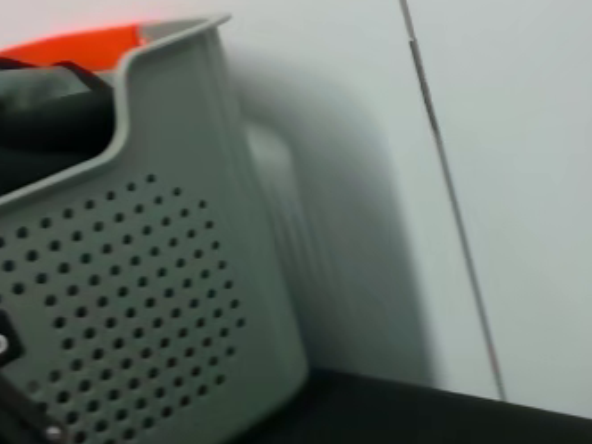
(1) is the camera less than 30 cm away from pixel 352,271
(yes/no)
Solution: No
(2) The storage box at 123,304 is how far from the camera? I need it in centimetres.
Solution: Somewhere near 48.6 cm.
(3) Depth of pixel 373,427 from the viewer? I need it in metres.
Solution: I'd estimate 0.530 m.
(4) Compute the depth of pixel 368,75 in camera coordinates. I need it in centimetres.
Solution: Depth: 53.8 cm.
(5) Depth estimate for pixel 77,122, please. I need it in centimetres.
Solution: Somewhere near 47.4 cm.
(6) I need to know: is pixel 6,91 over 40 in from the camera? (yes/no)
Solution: No
